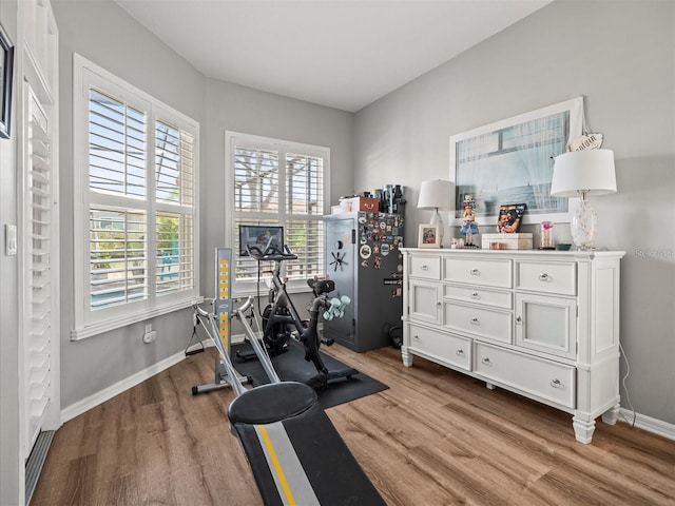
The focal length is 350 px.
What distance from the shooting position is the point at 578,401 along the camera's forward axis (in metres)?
2.12

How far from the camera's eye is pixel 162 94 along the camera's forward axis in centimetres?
321

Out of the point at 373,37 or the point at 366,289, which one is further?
the point at 366,289

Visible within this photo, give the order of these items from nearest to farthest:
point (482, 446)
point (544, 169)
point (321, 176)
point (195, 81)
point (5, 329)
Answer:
point (5, 329), point (482, 446), point (544, 169), point (195, 81), point (321, 176)

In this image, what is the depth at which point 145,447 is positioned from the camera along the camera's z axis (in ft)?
6.65

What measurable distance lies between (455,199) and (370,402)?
205 cm

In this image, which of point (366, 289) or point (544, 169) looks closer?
point (544, 169)

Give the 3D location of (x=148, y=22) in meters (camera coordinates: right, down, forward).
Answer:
(-1.59, -1.94, 2.93)

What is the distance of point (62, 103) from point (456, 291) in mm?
3134

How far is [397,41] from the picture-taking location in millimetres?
3213

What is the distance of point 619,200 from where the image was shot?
2.34 m

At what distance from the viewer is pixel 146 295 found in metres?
2.99

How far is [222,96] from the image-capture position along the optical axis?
3986 mm

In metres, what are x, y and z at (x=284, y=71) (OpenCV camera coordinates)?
(-0.58, -1.97, 3.76)

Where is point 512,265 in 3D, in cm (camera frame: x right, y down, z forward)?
(124, 9, 246)

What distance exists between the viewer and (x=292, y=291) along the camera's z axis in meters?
4.48

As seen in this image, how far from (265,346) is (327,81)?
301 centimetres

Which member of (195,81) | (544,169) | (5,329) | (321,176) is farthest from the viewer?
(321,176)

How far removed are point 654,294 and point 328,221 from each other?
9.98ft

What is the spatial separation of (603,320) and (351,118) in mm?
3912

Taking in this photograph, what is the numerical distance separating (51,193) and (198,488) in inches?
76.9

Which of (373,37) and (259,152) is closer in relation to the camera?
(373,37)

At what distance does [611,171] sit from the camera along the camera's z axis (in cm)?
216
